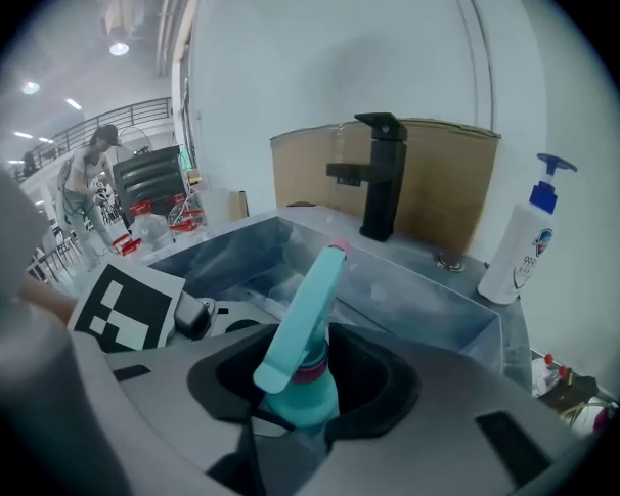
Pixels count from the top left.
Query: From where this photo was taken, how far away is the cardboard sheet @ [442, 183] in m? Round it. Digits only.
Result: 0.21
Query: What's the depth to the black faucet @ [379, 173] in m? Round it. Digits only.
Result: 0.15
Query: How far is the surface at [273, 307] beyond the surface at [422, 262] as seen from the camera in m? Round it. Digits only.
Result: 0.10
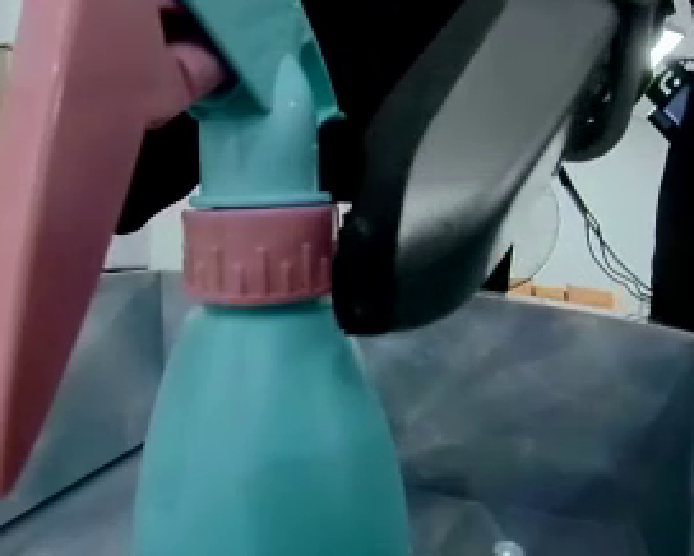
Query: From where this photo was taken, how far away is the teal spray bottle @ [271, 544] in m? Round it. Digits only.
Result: 0.05
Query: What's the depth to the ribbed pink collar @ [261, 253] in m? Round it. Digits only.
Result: 0.06
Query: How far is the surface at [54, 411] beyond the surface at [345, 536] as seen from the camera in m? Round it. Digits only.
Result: 0.12
